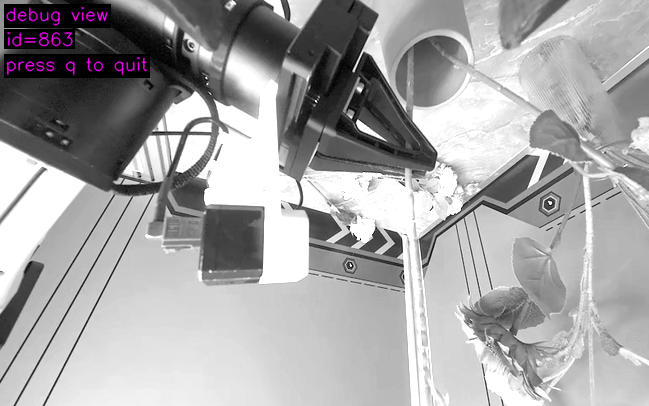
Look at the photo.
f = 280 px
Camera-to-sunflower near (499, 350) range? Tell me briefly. Approximately 26.5 centimetres.
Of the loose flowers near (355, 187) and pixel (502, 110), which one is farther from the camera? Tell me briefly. The loose flowers near (355, 187), by depth.
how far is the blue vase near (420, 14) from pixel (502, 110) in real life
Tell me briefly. I get 37.0 centimetres.
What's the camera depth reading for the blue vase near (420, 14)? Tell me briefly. 21.9 centimetres from the camera.
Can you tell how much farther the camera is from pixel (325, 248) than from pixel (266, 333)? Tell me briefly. The gap is 15.3 centimetres.
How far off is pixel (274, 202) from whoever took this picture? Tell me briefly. Depth: 13.5 centimetres.
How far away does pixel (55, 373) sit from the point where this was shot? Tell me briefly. Roughly 57.6 centimetres from the viewpoint.
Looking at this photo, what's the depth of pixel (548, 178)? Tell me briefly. I'd estimate 52.8 centimetres.
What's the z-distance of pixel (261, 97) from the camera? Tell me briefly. It's 14.5 centimetres away.
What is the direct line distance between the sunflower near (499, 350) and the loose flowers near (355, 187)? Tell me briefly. They're about 43.2 centimetres apart.
